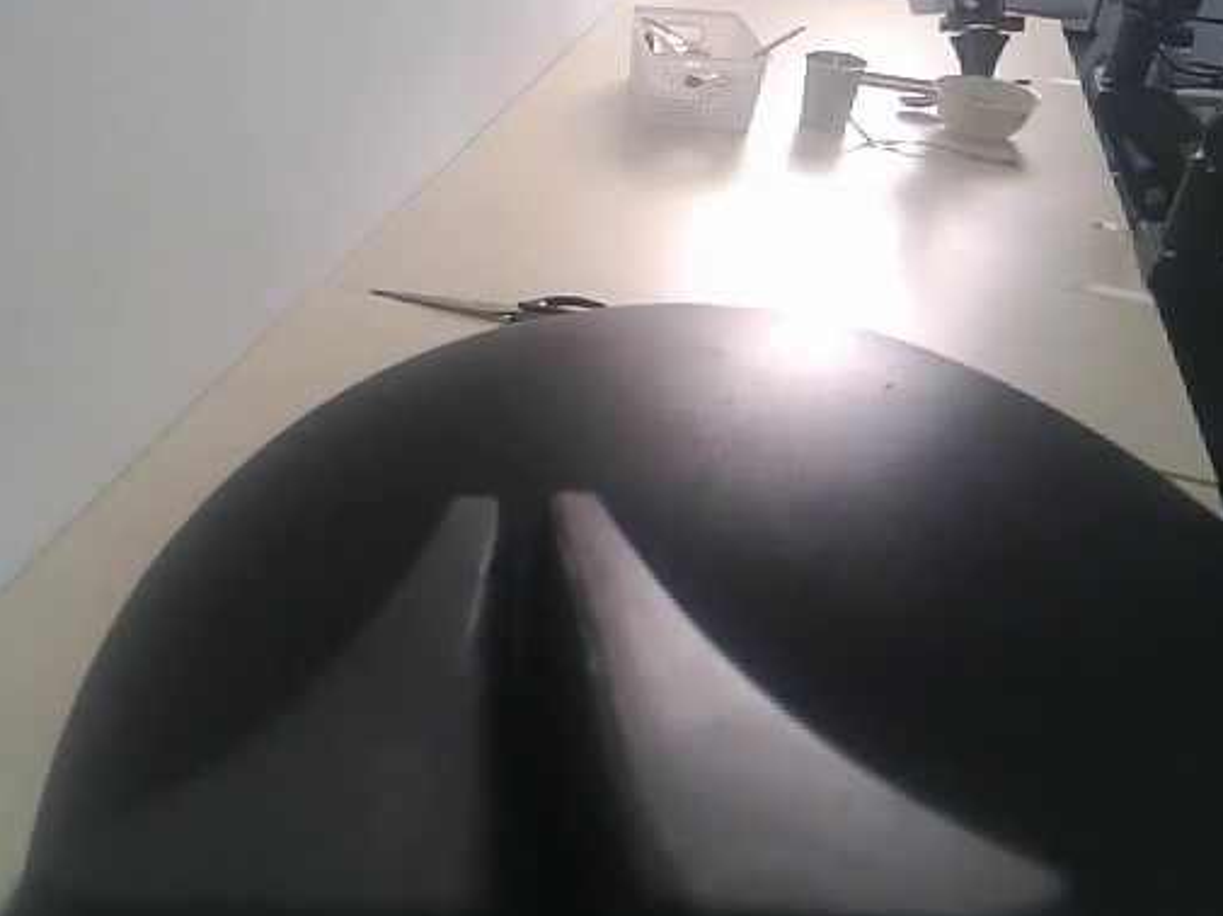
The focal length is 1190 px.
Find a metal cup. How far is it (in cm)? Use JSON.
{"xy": [834, 86], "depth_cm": 124.2}
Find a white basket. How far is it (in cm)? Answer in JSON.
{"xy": [701, 61], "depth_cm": 121.8}
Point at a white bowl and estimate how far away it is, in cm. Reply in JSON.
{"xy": [979, 107], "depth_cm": 124.0}
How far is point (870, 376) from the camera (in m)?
0.174
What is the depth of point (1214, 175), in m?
1.010
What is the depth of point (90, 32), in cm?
57.4
